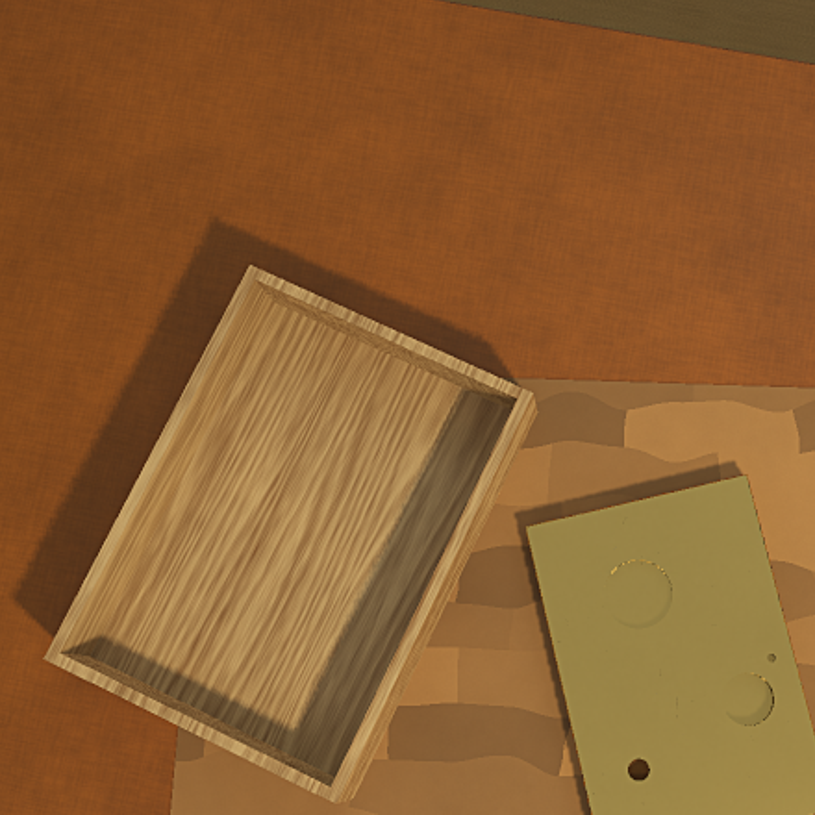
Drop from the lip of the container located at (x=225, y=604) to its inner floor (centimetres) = 4.6
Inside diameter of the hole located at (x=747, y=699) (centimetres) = 2.6
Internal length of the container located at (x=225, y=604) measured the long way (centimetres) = 21.0
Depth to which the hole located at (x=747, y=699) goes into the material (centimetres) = 0.8
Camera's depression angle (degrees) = 77
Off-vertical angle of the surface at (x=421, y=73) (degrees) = 90
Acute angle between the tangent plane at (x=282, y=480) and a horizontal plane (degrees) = 0
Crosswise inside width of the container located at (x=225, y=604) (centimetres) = 15.1
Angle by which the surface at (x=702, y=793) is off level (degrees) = 0
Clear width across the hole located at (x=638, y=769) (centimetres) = 1.1
